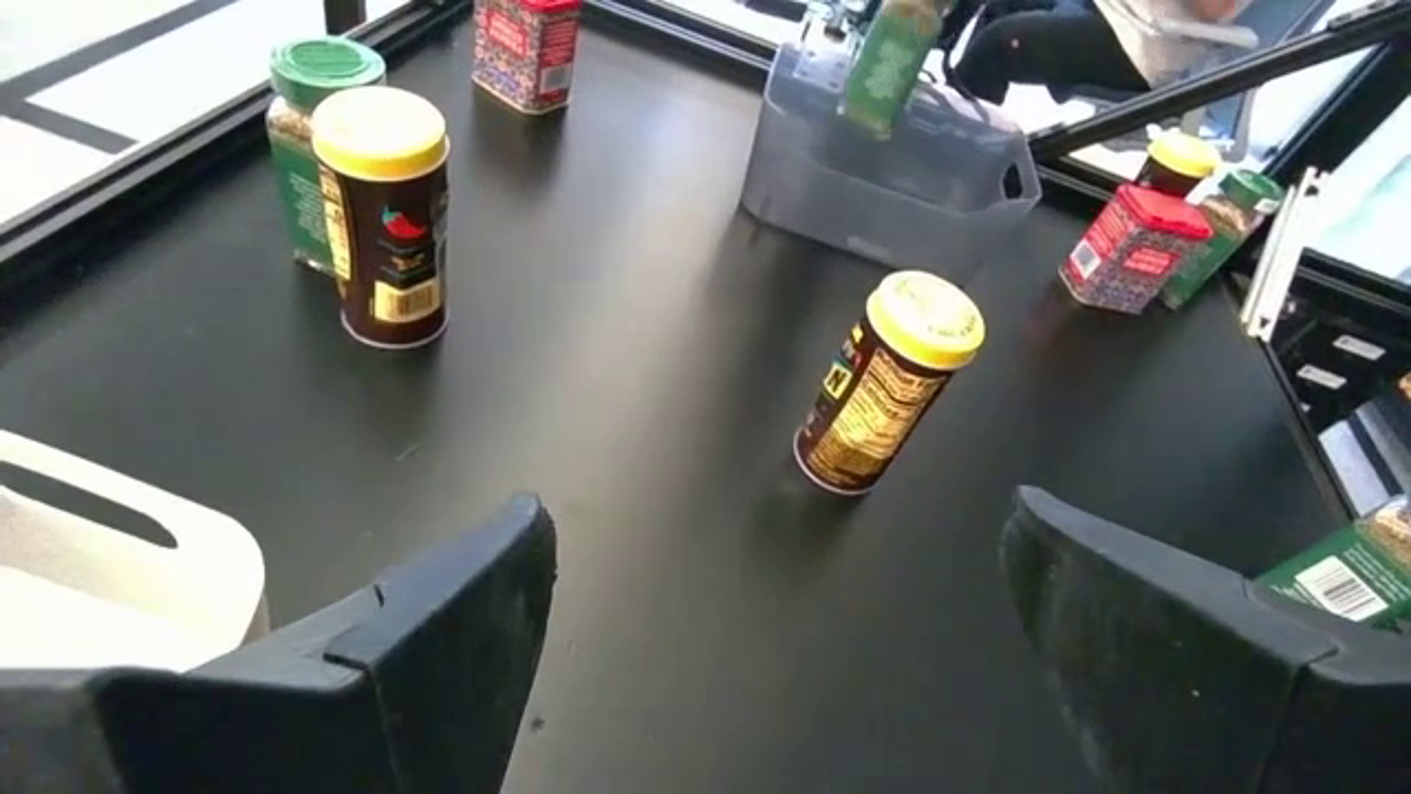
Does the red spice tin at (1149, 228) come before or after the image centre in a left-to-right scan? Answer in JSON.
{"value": "after"}
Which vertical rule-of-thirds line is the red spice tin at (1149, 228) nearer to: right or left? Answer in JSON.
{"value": "right"}
